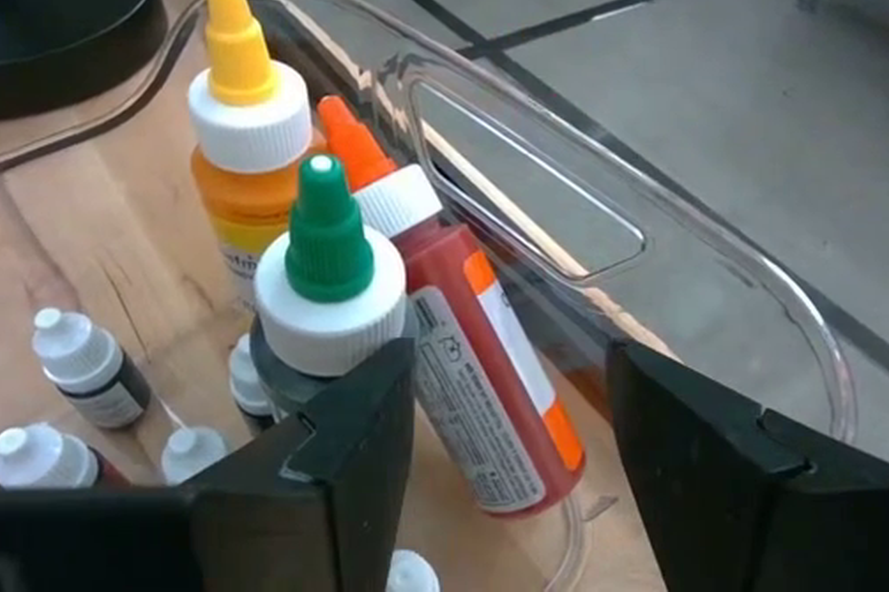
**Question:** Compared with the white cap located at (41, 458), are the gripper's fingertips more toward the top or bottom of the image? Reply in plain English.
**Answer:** The gripper's fingertips are nearer the top of the image than the white cap located at (41, 458).

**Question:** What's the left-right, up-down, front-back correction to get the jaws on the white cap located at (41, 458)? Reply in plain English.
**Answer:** The white cap located at (41, 458) is 11.0 centimeters to the left, 3.2 centimeters down and 1.2 centimeters forward.

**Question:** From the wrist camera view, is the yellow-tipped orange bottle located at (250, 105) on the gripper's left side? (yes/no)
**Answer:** yes

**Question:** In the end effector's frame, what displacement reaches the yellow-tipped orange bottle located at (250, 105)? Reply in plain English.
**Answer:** Measured from the fingertips in the gripper's own frame, the yellow-tipped orange bottle located at (250, 105) lies 6.0 centimeters to the left, 4.5 centimeters up and 3.7 centimeters forward.

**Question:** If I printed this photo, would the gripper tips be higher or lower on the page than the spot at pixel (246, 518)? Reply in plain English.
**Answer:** In the photo, the gripper tips appear higher than the spot at pixel (246, 518).

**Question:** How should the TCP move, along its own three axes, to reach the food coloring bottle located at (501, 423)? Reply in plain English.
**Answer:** Using the gripper's own axes, the move from the fingertips to the food coloring bottle located at (501, 423) is 0.3 centimeters to the left, 2.3 centimeters down and 1.5 centimeters forward.

